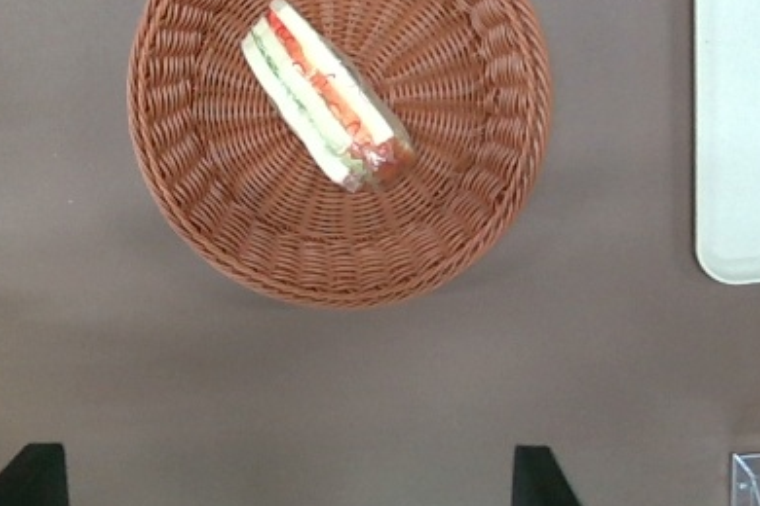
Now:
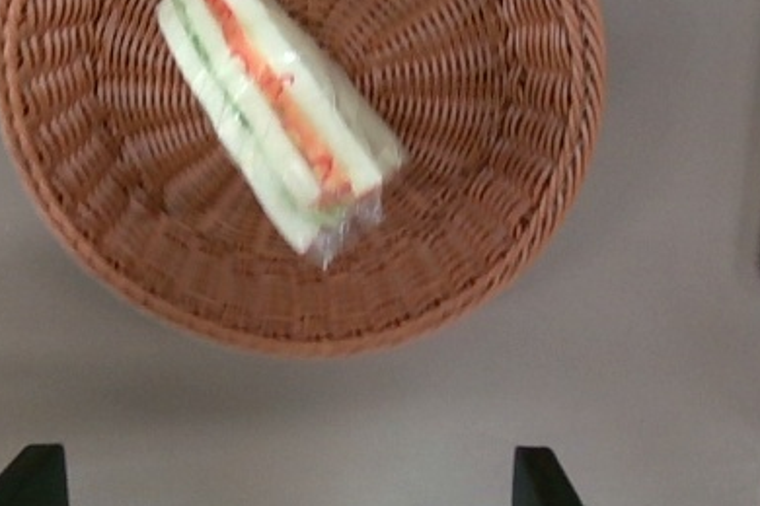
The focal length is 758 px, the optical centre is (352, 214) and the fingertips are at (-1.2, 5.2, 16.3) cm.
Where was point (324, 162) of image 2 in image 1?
[354, 124]
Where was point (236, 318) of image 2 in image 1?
[285, 275]
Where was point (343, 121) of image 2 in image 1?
[368, 99]
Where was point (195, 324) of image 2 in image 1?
[254, 277]
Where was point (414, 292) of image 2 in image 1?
[420, 258]
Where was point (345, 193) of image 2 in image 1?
[369, 143]
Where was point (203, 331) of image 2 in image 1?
[259, 283]
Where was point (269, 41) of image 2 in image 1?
[319, 53]
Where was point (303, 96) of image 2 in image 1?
[341, 84]
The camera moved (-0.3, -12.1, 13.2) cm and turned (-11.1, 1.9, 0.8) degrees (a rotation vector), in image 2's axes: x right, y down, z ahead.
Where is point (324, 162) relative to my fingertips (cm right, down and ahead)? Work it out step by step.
Same point in image 1: (354, 124)
Lens distortion: small
With the camera's turn undone = (354, 124) rotated by (11.1, -1.9, -0.8) degrees = (326, -30)
Shift in y = -30 - 162 = -192 px
Pixels from centre = -30 - 214 = -244 px
Depth = (focal length × move down - pixels from centre × move ahead) / shift = (758 × (-12.1) - (-244) × 13.2) / (-192) = (-9171.8 - (-3220.8)) / (-192) = -5951 / (-192) = 31.0 cm
Right of the camera = (x - centre x) × depth / focal length = (324 - 352) × 31.0 / 758 = -1.1 cm
Down from the camera = (y - centre y) × depth / focal length = (162 - 214) × 31.0 / 758 = -2.1 cm
From the fingertips = (right, down, depth) - fingertips = (-1.1, -2.1, 31.0) - (-1.2, 5.2, 16.3) = (0.1, -7.3, 14.7) cm
Between the fingers? no
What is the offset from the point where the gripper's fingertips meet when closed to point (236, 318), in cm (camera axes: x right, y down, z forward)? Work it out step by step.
Same point in image 1: (285, 275)
Lens distortion: small
With the camera's turn undone = (285, 275) rotated by (11.1, -1.9, -0.8) degrees = (259, 129)
Shift in y = 129 - 318 = -189 px
Pixels from centre = 129 - 214 = -85 px
Depth = (focal length × move down - pixels from centre × move ahead) / shift = (758 × (-12.1) - (-85) × 13.2) / (-189) = (-9171.8 - (-1122)) / (-189) = -8049.8 / (-189) = 42.6 cm
Right of the camera = (x - centre x) × depth / focal length = (236 - 352) × 42.6 / 758 = -6.5 cm
Down from the camera = (y - centre y) × depth / focal length = (318 - 214) × 42.6 / 758 = 5.8 cm
From the fingertips = (right, down, depth) - fingertips = (-6.5, 5.8, 42.6) - (-1.2, 5.2, 16.3) = (-5.3, 0.6, 26.3) cm
Between the fingers? no
